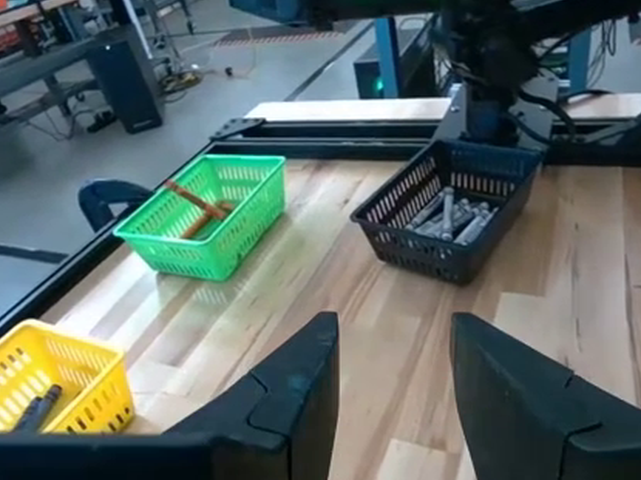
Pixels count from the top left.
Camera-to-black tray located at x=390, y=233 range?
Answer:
About 40 cm.
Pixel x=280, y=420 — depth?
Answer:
About 6 cm.
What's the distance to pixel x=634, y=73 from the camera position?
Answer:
About 262 cm.
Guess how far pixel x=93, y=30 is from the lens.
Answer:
About 371 cm.
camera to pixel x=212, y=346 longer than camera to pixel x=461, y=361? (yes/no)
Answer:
Yes.
